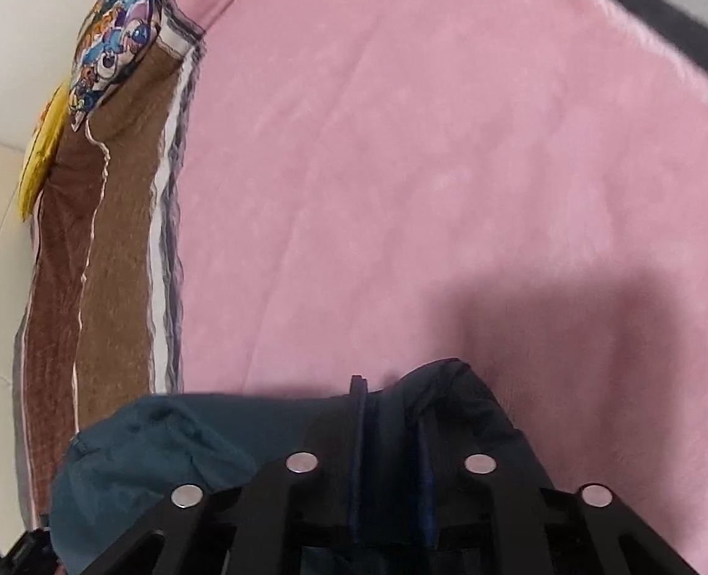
I'm trying to tell which is farther from the camera, the spot at (483, 135) or the spot at (321, 89). Answer in a sentence. It would be the spot at (321, 89).
Point to a patterned cushion. (121, 37)
Depth reading at the spot at (489, 307) (meters)? Tell me briefly. Maybe 0.12 m.
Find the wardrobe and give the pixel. I can't spot any wardrobe.
Does this frame include the pink blanket? Yes or no? yes
